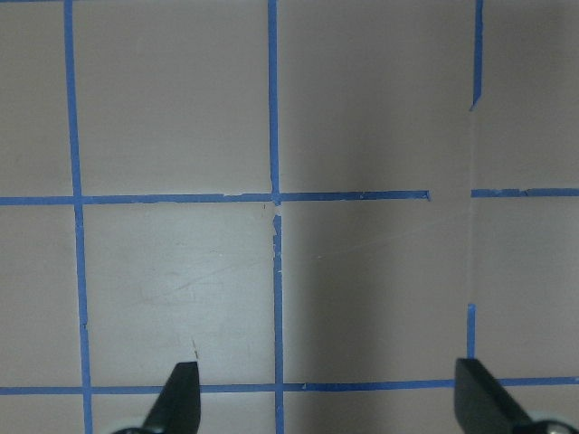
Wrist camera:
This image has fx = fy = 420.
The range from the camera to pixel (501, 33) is 0.491 meters.
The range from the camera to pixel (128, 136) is 0.497 meters.
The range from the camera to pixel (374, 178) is 0.504 meters.
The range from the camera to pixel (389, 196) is 0.506 meters.
